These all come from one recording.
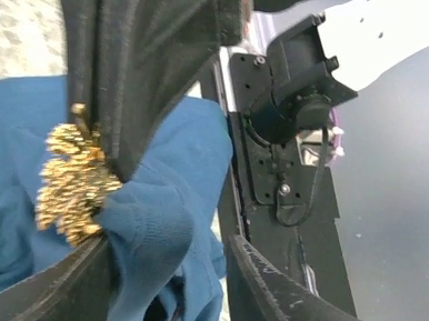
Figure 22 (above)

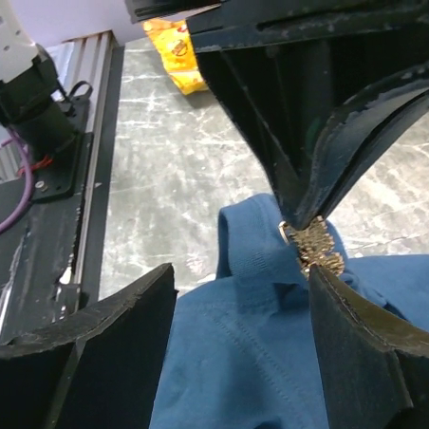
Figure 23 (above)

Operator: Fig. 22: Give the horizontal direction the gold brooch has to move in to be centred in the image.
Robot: right
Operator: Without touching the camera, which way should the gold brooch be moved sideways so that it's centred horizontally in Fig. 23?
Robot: left
